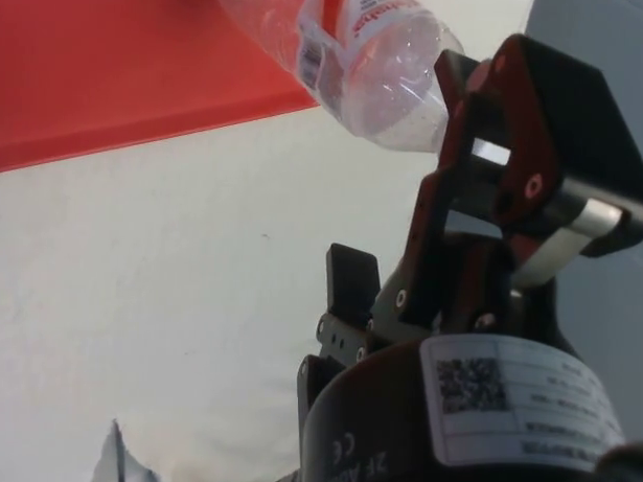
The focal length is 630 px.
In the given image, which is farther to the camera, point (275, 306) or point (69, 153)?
point (275, 306)

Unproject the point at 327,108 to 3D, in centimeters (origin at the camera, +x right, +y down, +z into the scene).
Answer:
(0.3, -7.1, 34.0)

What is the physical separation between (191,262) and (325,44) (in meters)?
0.31

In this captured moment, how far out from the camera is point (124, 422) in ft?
2.24

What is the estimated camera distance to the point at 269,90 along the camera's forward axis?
491 millimetres

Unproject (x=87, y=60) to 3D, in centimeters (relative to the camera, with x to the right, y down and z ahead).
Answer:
(-14.1, -10.9, 38.9)

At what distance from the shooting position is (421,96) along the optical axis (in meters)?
0.31

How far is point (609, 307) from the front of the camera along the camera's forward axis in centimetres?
135.0

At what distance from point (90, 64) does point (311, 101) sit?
178 mm

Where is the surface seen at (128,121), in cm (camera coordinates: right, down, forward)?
(-13.1, -8.0, 43.4)

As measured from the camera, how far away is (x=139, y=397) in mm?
670

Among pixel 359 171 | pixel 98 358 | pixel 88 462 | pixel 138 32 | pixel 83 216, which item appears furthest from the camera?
pixel 88 462

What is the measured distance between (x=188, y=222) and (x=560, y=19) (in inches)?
38.94

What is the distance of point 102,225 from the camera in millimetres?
486

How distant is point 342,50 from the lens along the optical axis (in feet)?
1.01

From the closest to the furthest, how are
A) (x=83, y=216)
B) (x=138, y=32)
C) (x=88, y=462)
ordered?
(x=138, y=32) < (x=83, y=216) < (x=88, y=462)

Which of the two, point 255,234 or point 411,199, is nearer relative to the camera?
point 255,234

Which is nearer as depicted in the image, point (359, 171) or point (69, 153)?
point (69, 153)

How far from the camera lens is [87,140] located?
0.42 m

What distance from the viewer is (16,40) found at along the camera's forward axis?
357 mm

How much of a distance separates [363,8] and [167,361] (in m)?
0.46

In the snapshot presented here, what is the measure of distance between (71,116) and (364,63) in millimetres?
208

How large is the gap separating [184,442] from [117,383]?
203 mm
